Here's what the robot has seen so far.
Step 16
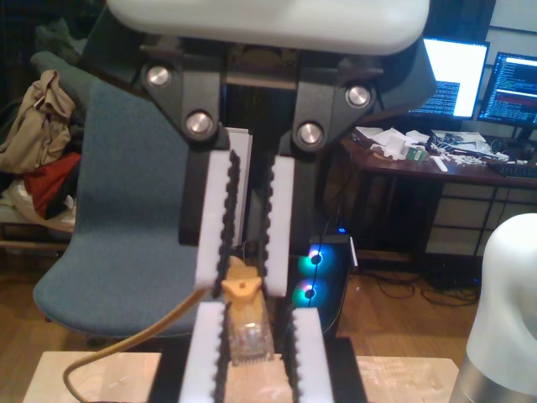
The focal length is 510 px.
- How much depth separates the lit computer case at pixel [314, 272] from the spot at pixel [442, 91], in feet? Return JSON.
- {"answer_ft": 1.1}
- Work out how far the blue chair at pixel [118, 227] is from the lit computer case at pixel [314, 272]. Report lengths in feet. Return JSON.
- {"answer_ft": 2.2}
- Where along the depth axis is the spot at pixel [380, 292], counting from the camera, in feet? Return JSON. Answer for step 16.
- {"answer_ft": 7.5}
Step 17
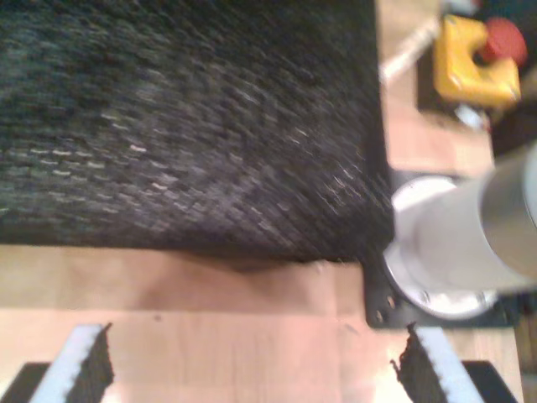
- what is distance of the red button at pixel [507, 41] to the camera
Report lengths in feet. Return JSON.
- {"answer_ft": 1.4}
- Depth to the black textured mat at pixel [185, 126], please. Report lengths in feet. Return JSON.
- {"answer_ft": 1.1}
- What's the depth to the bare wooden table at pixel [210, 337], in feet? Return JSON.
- {"answer_ft": 1.3}
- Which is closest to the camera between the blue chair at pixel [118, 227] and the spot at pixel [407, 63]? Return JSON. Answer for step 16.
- {"answer": "spot at pixel [407, 63]"}
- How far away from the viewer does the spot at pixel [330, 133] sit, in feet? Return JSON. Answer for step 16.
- {"answer_ft": 0.5}
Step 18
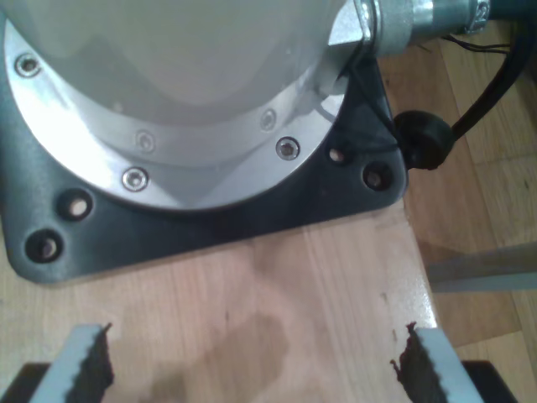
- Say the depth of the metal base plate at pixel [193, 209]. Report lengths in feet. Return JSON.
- {"answer_ft": 0.6}
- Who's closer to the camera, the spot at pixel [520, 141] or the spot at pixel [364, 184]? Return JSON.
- {"answer": "spot at pixel [364, 184]"}
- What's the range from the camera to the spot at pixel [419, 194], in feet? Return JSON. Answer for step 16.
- {"answer_ft": 7.9}
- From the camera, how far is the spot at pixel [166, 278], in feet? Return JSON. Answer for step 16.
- {"answer_ft": 4.4}
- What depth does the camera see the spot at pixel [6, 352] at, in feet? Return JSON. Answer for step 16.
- {"answer_ft": 5.4}
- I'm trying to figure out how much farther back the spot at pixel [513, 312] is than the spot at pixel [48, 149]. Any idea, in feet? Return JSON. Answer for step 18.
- {"answer_ft": 2.8}
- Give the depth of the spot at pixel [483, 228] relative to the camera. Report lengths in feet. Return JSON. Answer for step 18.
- {"answer_ft": 3.5}
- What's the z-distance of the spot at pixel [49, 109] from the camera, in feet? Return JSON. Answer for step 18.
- {"answer_ft": 0.6}
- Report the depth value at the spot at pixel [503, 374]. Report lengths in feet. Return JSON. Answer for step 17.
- {"answer_ft": 1.5}
